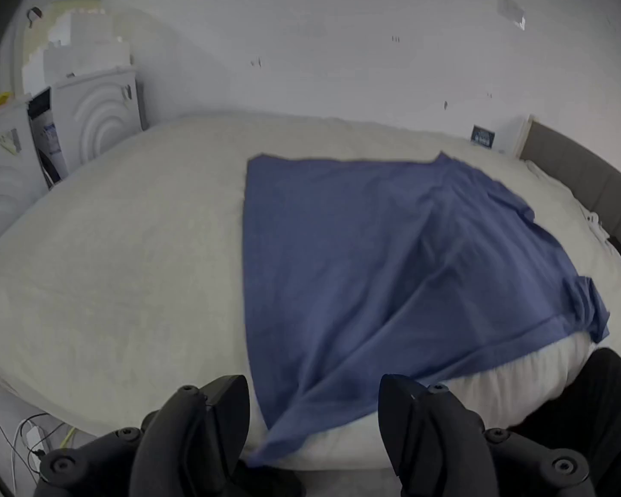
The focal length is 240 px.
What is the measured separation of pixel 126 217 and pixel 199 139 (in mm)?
395

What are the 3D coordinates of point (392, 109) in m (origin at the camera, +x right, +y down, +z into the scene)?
(0.415, -0.728, 1.095)

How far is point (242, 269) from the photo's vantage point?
0.253 m

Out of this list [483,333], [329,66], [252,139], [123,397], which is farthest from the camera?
[329,66]

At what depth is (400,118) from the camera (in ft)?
3.681

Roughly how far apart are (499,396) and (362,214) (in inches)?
11.21

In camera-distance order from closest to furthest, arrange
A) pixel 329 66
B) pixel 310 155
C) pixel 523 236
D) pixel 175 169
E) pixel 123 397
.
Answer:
pixel 123 397 < pixel 523 236 < pixel 175 169 < pixel 310 155 < pixel 329 66

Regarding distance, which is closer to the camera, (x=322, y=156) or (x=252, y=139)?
(x=322, y=156)

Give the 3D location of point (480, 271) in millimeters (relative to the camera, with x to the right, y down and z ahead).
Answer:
(225, 26, 270)

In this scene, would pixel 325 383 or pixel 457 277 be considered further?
pixel 457 277

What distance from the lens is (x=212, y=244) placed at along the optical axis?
27.9cm

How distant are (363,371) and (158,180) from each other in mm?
476

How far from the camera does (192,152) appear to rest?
52.8cm

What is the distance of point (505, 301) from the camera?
235 millimetres

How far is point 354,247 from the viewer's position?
11.02 inches

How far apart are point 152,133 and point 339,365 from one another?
97.6cm

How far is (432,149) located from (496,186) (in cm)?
31.6

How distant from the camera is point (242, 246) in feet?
0.917

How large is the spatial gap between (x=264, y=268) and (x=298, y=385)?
12.6 cm

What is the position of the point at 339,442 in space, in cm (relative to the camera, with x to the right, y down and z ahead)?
(2.1, 14.2, 14.1)

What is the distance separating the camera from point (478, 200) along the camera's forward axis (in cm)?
43.9

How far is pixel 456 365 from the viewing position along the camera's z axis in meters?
0.175

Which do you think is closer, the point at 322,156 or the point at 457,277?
the point at 457,277
